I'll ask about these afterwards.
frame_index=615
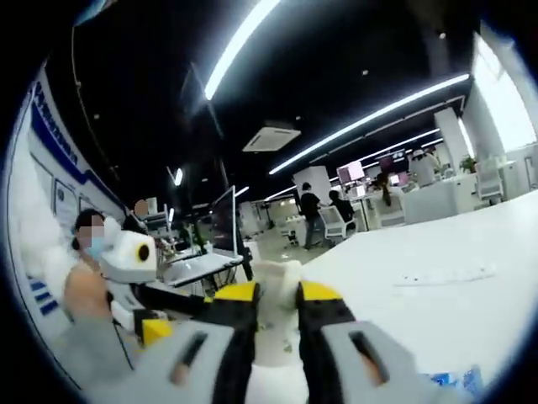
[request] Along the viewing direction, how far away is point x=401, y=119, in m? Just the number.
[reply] 3.56
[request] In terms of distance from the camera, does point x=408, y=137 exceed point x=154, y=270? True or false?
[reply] true
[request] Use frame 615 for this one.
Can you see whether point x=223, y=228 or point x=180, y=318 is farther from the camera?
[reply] point x=223, y=228
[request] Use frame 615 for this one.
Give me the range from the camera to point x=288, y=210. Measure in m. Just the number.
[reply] 5.22
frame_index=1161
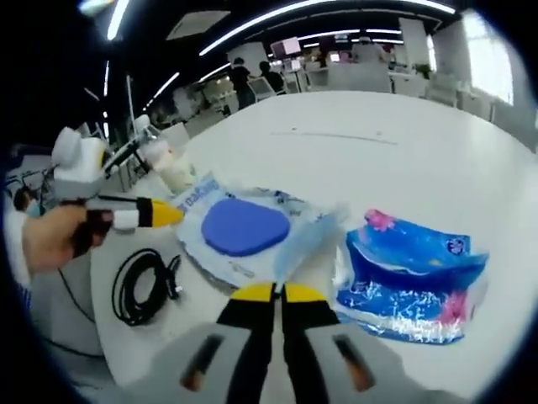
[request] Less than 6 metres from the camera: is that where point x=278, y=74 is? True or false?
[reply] true
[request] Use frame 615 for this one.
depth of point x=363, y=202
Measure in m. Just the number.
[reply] 3.50
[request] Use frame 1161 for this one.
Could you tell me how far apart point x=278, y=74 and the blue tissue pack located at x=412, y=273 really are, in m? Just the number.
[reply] 3.24
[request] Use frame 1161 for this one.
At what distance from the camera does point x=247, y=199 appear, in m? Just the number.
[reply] 0.22
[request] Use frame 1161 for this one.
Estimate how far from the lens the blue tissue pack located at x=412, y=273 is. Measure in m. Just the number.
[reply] 0.09
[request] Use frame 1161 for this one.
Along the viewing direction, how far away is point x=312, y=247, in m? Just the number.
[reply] 0.15
